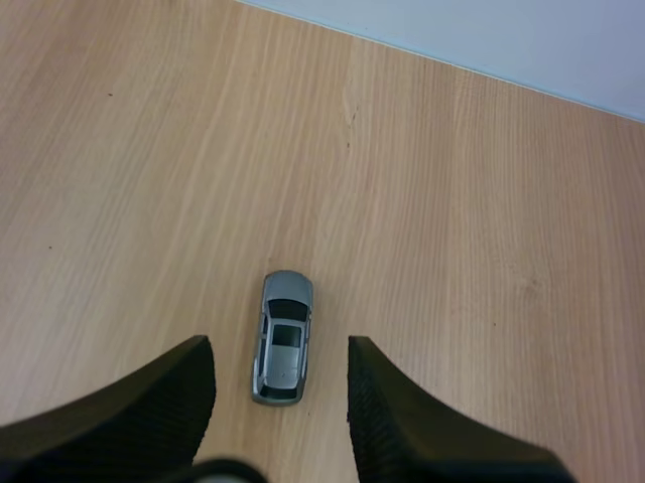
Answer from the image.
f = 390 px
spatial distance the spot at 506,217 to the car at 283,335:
17 cm.
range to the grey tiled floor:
No grey tiled floor visible.
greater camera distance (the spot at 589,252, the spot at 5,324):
The spot at 589,252.
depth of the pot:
Not in view.
